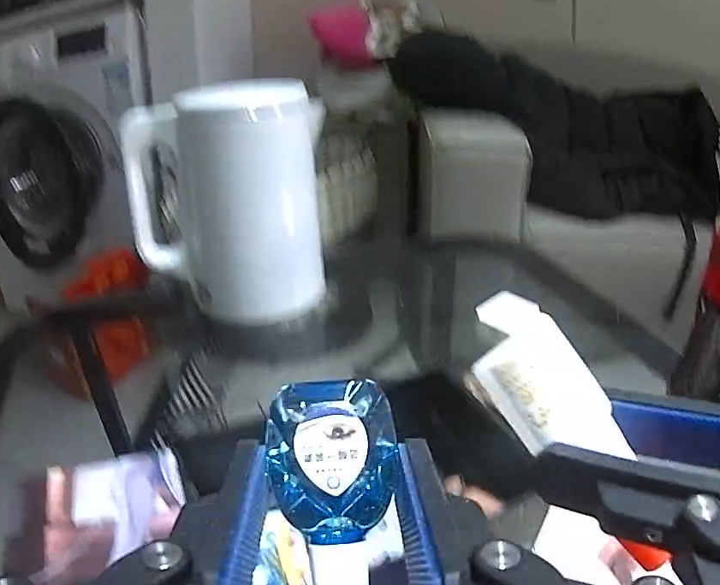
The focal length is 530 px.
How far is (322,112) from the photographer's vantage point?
1.728 feet

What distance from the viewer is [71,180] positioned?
1102 mm

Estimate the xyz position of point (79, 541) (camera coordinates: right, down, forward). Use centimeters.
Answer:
(-18.0, 16.0, 27.6)

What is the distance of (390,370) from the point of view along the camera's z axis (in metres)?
0.455

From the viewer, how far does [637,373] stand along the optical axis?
44.5cm

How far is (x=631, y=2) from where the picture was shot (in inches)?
54.72

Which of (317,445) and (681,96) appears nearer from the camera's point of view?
(317,445)

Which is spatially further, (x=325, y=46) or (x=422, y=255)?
(x=325, y=46)

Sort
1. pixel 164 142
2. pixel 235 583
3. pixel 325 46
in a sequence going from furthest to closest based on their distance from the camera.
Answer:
pixel 325 46 → pixel 164 142 → pixel 235 583

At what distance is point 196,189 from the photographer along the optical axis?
48.9cm

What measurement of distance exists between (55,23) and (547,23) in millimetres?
1439

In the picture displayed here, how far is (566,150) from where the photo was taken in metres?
1.110

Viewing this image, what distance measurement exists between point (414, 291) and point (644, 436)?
459 millimetres

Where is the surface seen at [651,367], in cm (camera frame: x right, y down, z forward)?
(28.5, 6.9, 45.4)

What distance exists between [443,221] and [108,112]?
0.831 metres

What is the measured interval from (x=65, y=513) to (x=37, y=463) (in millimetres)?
112

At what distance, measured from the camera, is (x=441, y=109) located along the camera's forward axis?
1.179 metres

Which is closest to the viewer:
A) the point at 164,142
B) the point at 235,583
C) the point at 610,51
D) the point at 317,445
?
the point at 235,583

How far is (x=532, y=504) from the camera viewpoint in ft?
0.791

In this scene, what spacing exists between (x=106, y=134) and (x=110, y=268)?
393 mm

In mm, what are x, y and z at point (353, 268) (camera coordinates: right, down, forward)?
(-8, -30, 644)

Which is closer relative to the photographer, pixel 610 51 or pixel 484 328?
pixel 484 328

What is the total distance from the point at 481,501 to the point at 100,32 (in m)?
1.261
